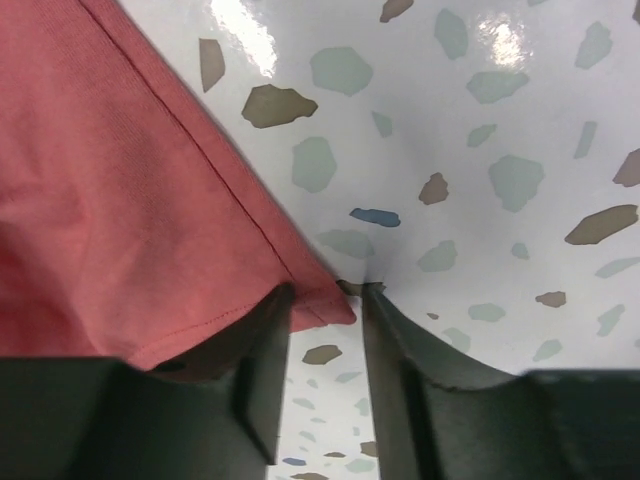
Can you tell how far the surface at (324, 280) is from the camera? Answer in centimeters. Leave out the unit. 14.5
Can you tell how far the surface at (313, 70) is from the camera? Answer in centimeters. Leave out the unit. 10.0
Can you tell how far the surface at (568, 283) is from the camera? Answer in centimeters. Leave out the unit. 13.8
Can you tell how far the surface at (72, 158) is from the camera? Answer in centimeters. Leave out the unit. 12.1
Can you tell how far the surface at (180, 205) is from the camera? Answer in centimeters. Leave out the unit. 13.0
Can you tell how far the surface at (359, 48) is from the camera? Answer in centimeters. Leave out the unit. 9.6
